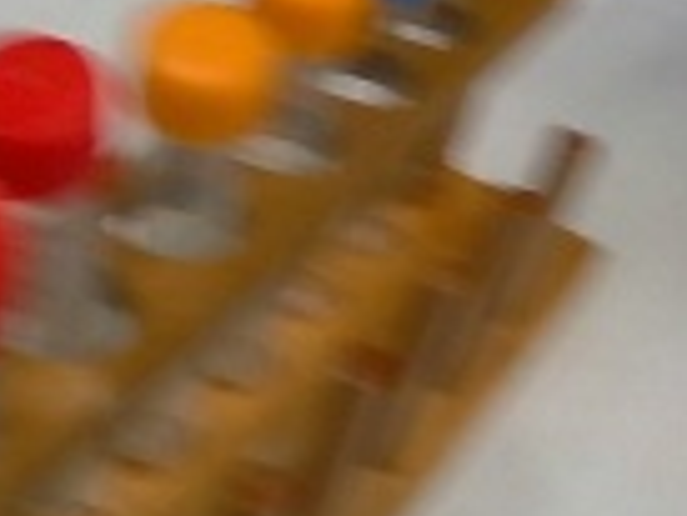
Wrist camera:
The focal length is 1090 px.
Checking: how far is the spot at pixel column 213, row 237 from my camera right now?
=> Roughly 17.8 cm.
Find the depth of the spot at pixel column 22, row 368.
=> 15.6 cm from the camera.
Which object lies further away from the lens, the spot at pixel column 609, row 493 or the spot at pixel column 519, row 67?
=> The spot at pixel column 519, row 67 is further.
What distance separates the spot at pixel column 22, row 368 from the spot at pixel column 213, row 237?
=> roughly 3.9 cm
From the camera, how far is the spot at pixel column 62, row 62?
=> I'd estimate 13.8 cm.
Looking at this photo, what's the depth of the spot at pixel column 383, row 77?
=> It's about 22.7 cm away.
Work out how far the spot at pixel column 519, row 67 is from the spot at pixel column 609, row 493.
=> It comes to 18.1 cm.
Compute the depth of the spot at pixel column 32, row 197 in camera coordinates.
=> Depth: 13.6 cm.
